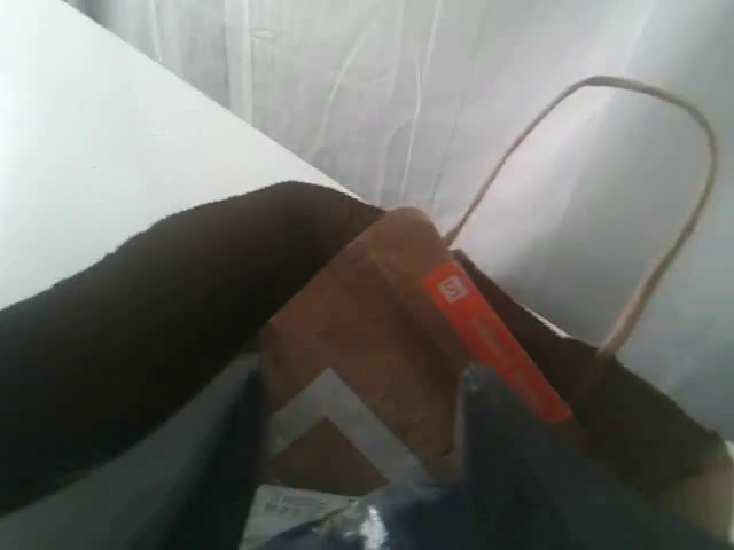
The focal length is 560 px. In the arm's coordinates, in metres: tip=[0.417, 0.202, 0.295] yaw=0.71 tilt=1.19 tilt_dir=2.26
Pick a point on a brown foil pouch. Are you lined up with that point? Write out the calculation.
Brown foil pouch: at (367, 332)
Where the gripper would land if lowered vertically: below the image
Offset right in the image ≈ 0.005 m
Offset up in the image ≈ 0.059 m
Image right, in the arm's axes = (cos(yaw), sin(yaw)) = (cos(0.71), sin(0.71)) = (0.758, 0.652)
Image up, in the arm's axes = (-sin(yaw), cos(yaw)) = (-0.652, 0.758)
Move = offset right · image right + offset up · image up = 0.005 · (0.758, 0.652) + 0.059 · (-0.652, 0.758) = (-0.035, 0.048) m
New position = tip + move = (0.417, 0.202) + (-0.035, 0.048) = (0.382, 0.250) m
Distance to move = √((-0.035)² + 0.048²) = 0.059 m
Lined up (within 0.02 m)? 0.059 ≥ 0.02, so no
